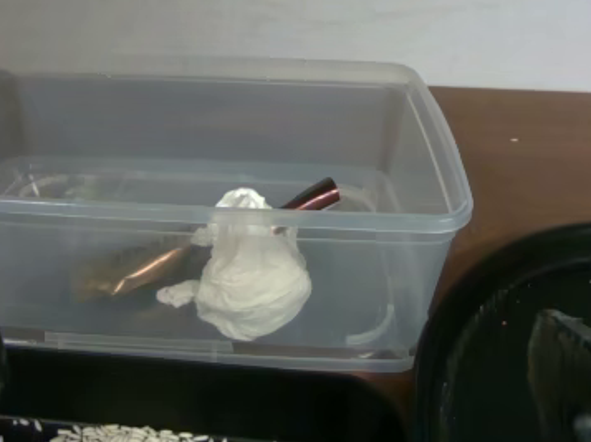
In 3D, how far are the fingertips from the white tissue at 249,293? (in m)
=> 0.185 m
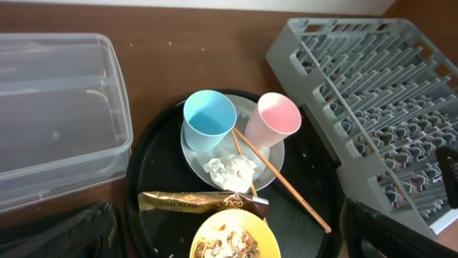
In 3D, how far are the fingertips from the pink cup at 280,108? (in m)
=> 0.323 m
